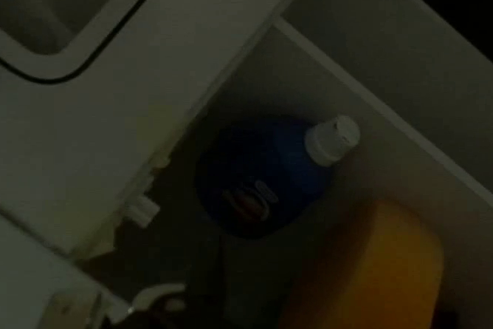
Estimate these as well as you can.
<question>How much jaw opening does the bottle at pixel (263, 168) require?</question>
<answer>I'd say 6.6 centimetres.</answer>
